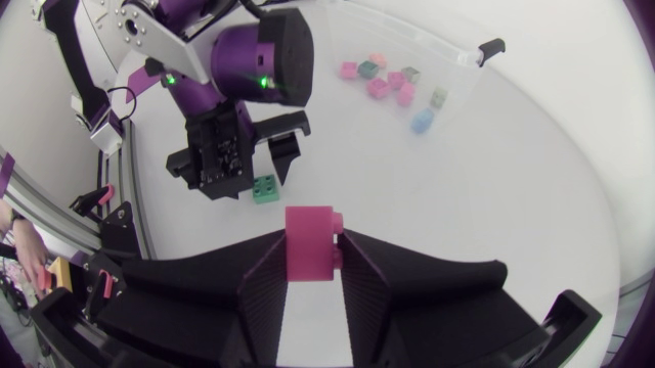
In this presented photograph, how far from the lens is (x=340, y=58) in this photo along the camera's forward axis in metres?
0.403

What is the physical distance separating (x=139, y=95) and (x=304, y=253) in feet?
2.367

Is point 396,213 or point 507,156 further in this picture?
point 507,156

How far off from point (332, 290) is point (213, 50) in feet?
0.862

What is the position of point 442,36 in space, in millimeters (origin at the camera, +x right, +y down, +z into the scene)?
(228, -250, 330)

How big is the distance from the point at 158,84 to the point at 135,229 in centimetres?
48.3

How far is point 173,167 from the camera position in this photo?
22.0cm

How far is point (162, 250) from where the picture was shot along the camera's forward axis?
27.3cm

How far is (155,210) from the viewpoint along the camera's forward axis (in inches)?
12.21

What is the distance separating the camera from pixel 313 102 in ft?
1.346

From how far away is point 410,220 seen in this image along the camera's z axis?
28.1 centimetres

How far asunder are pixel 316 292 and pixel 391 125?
0.920 ft

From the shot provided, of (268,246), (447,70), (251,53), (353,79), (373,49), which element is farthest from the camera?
(353,79)

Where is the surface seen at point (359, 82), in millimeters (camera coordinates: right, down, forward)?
(77, -166, 404)

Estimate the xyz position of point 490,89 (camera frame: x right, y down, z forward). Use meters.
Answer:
(0.422, -0.203, 0.428)

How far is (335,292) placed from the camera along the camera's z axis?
241 millimetres

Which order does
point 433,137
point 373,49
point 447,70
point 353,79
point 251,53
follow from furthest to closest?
point 353,79 > point 433,137 > point 373,49 > point 447,70 > point 251,53

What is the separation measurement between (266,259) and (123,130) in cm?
53.0

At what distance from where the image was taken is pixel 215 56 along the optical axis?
14.0 centimetres

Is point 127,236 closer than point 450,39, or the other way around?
point 127,236

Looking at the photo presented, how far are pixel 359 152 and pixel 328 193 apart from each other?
82 mm

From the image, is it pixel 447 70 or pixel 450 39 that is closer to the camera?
pixel 447 70

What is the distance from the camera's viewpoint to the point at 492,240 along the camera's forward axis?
0.820 ft
